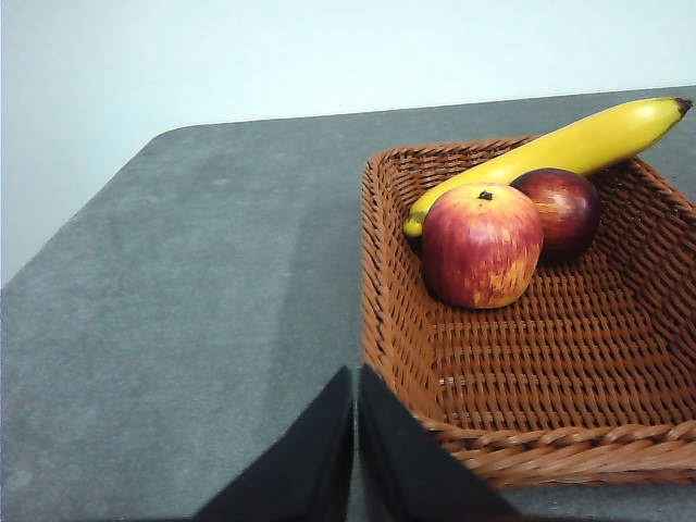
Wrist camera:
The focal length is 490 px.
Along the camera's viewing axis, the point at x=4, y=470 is 0.246 m out.
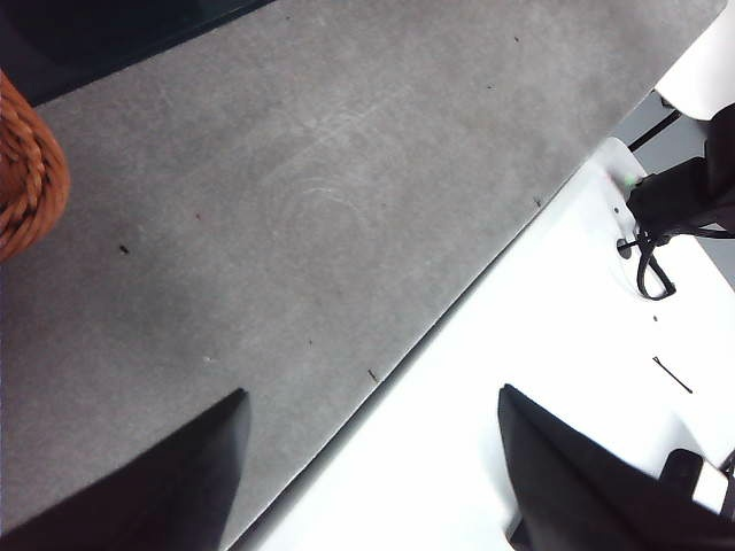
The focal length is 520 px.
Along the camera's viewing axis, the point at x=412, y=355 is 0.344 m out.
